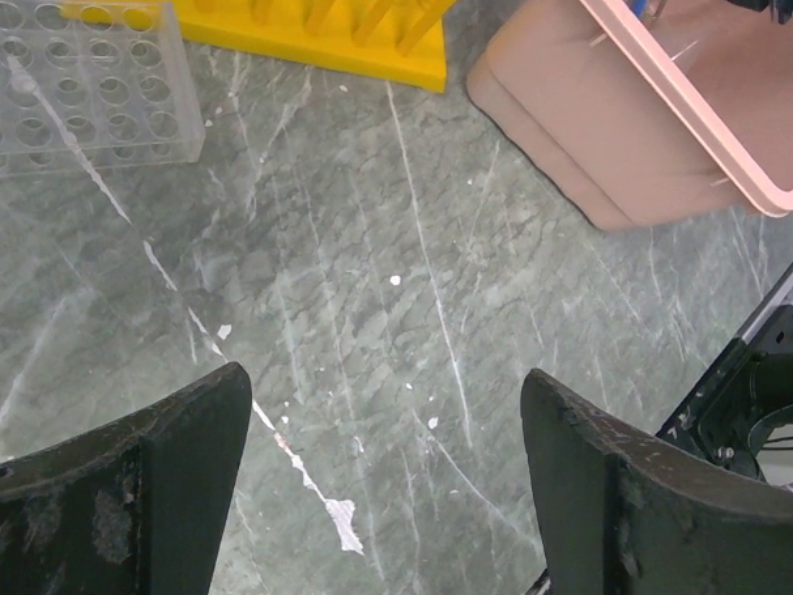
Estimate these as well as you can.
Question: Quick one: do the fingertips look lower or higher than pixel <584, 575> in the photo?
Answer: In the photo, the fingertips appear higher than pixel <584, 575>.

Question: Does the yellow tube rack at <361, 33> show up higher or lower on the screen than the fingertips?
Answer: The yellow tube rack at <361, 33> is higher in the image.

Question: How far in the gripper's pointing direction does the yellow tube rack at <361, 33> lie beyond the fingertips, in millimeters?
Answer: 283 millimeters along the approach axis.

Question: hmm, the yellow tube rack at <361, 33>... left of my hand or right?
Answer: Looks like left.

